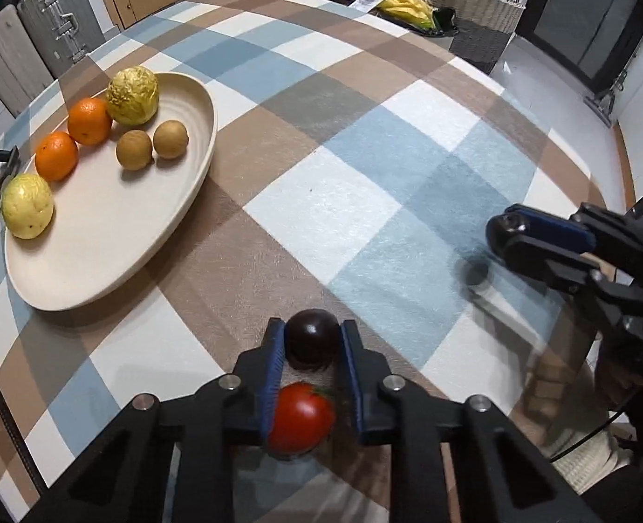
The spot at pixel (x=250, y=90) has a depth from the camera of 7.6 inches.
The spot at pixel (x=420, y=213) sits 6.3 inches from the camera.
The image puts the spot at pixel (x=216, y=291) at a depth of 5.5 inches.
Looking through the camera, the spot at pixel (x=102, y=229) is about 5.7 inches away.
The camera is separated from the spot at pixel (x=541, y=247) by 4.0 inches.
